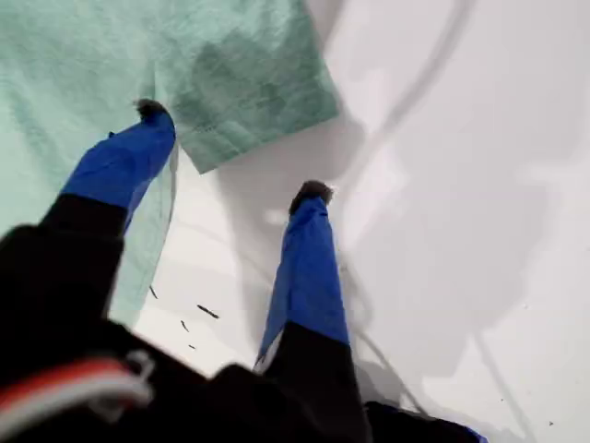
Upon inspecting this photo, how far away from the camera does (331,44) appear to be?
19.3 cm

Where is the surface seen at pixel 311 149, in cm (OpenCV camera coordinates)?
(0.9, -3.5, 21.9)

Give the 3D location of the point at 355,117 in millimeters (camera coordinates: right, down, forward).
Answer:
(29, -48, 207)

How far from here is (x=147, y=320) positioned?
32.5 centimetres

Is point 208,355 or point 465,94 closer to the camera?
point 465,94

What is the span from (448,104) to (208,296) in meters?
0.192

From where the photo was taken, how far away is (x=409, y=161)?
211 mm

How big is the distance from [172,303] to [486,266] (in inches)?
7.91

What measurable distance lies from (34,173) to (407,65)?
0.753 feet

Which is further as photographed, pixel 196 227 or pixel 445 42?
pixel 196 227

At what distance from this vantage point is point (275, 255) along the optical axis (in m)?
0.270

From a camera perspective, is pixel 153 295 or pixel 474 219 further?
pixel 153 295

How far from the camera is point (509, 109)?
18.8 centimetres

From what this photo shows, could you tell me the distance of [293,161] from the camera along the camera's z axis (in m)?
0.225

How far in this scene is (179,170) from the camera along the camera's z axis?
10.18 inches

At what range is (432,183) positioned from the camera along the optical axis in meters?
0.213

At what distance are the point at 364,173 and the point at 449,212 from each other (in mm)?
45

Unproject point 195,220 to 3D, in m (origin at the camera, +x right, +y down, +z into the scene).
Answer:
(-0.058, -0.001, 0.273)

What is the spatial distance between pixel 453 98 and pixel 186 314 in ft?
0.721

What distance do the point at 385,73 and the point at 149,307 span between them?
225 millimetres

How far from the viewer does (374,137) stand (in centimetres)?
20.9
